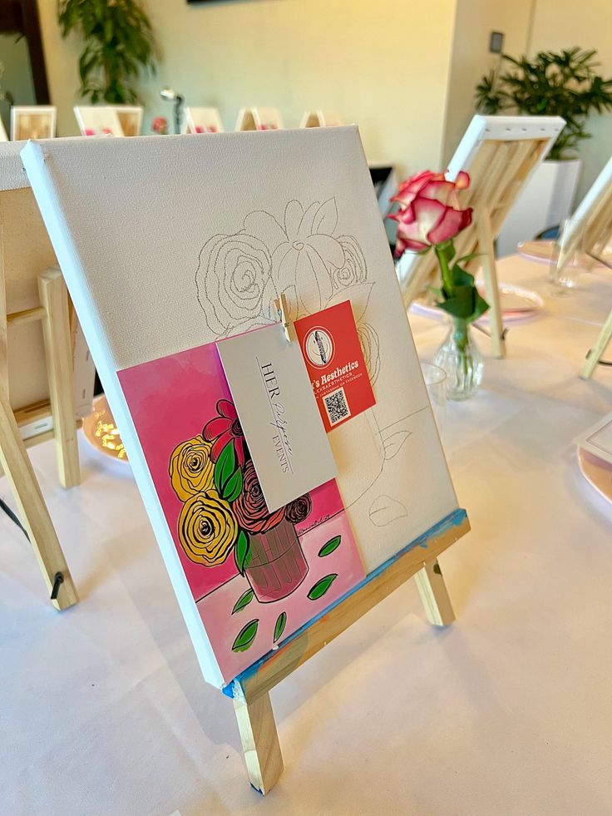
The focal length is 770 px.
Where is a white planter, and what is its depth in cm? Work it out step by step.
Pixel: (540, 204)
Edge pixels: (498, 254), (578, 159)
Size in pixels = √((578 − 498)² + (254 − 159)²) = 124 px
Actual size ≈ 57.2 cm
Distance from the camera = focal length × actual size / size in pixels = 770 × 57.2 / 124 = 355.2 cm
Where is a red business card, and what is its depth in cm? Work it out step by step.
Pixel: (335, 363)
Edge pixels: (325, 309), (347, 418)
Size in pixels = √((347 − 325)² + (418 − 309)²) = 111 px
Actual size ≈ 9.2 cm
Distance from the camera = focal length × actual size / size in pixels = 770 × 9.2 / 111 = 63.8 cm
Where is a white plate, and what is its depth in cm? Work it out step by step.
Pixel: (508, 299)
Edge pixels: (410, 309), (543, 302)
Size in pixels = √((543 − 410)² + (309 − 302)²) = 133 px
Actual size ≈ 26.2 cm
Distance from the camera = focal length × actual size / size in pixels = 770 × 26.2 / 133 = 151.7 cm
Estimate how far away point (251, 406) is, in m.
0.57
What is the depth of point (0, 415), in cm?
71.3
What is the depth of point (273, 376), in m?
0.58
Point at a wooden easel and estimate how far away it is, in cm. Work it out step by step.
Pixel: (332, 627)
Edge pixels: (249, 777), (456, 511)
Size in pixels = √((456 − 249)² + (777 − 511)²) = 337 px
Actual size ≈ 26.6 cm
Distance from the camera = focal length × actual size / size in pixels = 770 × 26.6 / 337 = 60.8 cm
